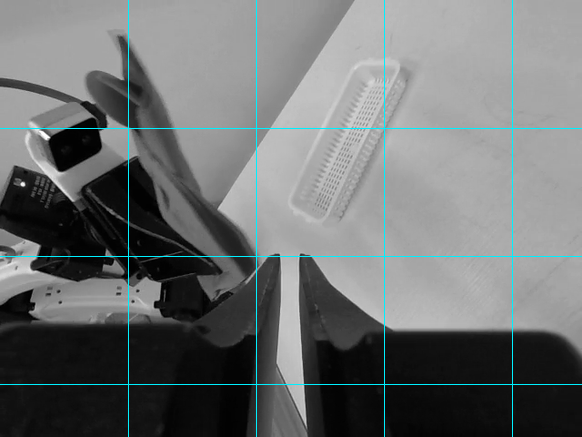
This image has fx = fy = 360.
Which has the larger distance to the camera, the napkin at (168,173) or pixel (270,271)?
the napkin at (168,173)
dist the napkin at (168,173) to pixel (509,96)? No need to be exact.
approximately 42 centimetres
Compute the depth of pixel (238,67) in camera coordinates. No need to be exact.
approximately 74 centimetres
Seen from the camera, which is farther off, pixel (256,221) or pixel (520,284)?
pixel (256,221)
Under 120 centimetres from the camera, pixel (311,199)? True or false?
true
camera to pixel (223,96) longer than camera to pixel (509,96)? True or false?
true
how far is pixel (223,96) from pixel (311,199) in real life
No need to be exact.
approximately 33 centimetres
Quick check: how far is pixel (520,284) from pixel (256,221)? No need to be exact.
approximately 48 centimetres
